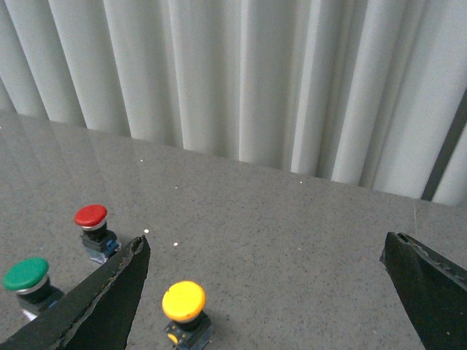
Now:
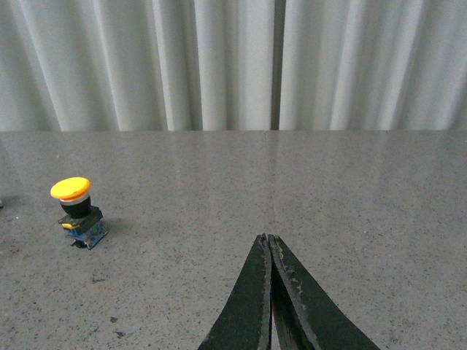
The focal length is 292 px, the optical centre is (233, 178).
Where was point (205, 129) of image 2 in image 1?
[334, 180]
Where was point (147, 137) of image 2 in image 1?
[267, 181]
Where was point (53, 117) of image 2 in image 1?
[179, 135]
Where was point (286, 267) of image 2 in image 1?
on the gripper
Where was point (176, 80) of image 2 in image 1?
[315, 123]
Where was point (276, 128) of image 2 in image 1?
[428, 198]
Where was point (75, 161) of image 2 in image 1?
[192, 202]
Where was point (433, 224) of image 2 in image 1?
out of view
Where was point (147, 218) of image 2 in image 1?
[258, 327]
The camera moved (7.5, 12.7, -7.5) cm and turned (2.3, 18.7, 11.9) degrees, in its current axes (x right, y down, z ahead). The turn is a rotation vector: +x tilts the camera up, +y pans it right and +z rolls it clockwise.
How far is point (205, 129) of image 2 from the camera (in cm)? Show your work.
In image 1: (334, 180)
Lens distortion: small
Corrected for the turn = (334, 180) rotated by (-2.3, -18.7, -11.9) degrees = (235, 181)
Parallax in y = 181 - 129 = 52 px
Pixels from centre = 181 - 178 = 3 px
Depth = (focal length × move down - pixels from centre × move ahead) / parallax = (292 × 12.7 - 3 × (-7.5)) / 52 = (3708.4 - (-22.5)) / 52 = 3730.9 / 52 = 71.7 cm
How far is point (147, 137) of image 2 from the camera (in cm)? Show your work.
In image 1: (267, 181)
Lens distortion: small
Corrected for the turn = (267, 181) rotated by (-2.3, -18.7, -11.9) degrees = (172, 196)
Parallax in y = 196 - 137 = 59 px
Pixels from centre = 196 - 178 = 18 px
Depth = (focal length × move down - pixels from centre × move ahead) / parallax = (292 × 12.7 - 18 × (-7.5)) / 59 = (3708.4 - (-135)) / 59 = 3843.4 / 59 = 65.1 cm
